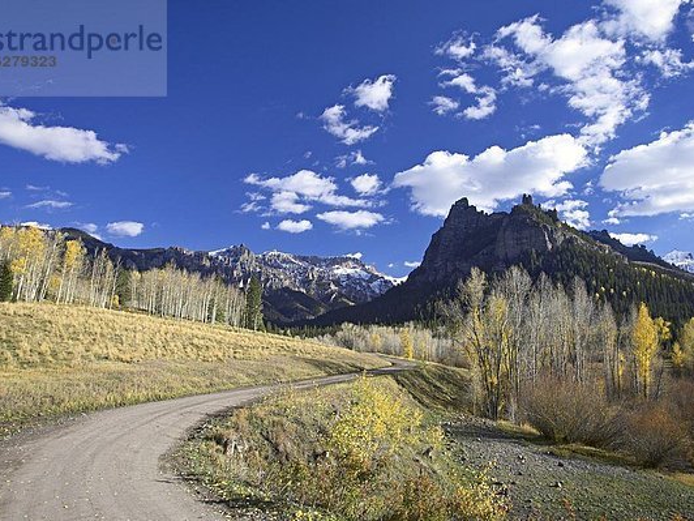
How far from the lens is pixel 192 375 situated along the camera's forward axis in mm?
35086

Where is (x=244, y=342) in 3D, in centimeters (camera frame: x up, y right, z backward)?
(-1115, -1377, -6157)

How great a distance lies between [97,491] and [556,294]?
63.0 meters

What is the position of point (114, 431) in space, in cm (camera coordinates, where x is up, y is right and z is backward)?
(-680, -922, -1826)

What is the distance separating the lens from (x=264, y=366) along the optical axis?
4484 cm

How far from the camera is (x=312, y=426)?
23000 millimetres

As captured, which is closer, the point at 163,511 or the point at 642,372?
the point at 163,511

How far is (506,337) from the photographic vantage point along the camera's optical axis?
4286cm

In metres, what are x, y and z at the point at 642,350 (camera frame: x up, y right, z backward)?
(-12.25, 40.08, -59.99)

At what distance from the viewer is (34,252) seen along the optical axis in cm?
8159

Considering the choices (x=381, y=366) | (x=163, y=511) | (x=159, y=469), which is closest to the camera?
(x=163, y=511)

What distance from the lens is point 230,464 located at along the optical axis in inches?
666

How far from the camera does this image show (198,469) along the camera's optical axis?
14634 millimetres

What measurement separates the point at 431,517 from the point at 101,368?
2728 cm

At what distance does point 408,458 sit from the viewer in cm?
2435

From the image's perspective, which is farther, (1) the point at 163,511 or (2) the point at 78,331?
(2) the point at 78,331

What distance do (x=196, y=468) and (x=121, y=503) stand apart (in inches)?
152

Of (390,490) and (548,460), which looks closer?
(390,490)

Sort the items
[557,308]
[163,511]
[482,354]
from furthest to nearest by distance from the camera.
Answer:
[557,308] > [482,354] > [163,511]

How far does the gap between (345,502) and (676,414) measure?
4890cm

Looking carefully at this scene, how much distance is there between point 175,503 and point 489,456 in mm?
22108

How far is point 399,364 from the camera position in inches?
3070

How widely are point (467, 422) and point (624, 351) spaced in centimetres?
5151
